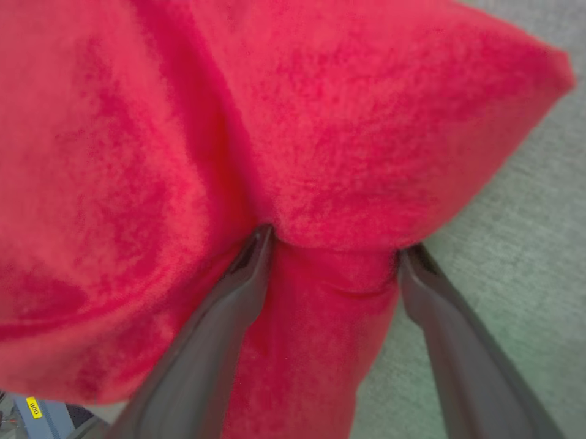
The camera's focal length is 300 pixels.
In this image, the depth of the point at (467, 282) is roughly 8 cm.
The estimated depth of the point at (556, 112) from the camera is 7 cm.
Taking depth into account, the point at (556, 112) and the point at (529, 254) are 4 cm apart.
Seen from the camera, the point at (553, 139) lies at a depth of 7 cm.
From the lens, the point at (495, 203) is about 8 cm away.
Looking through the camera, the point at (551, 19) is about 6 cm away.
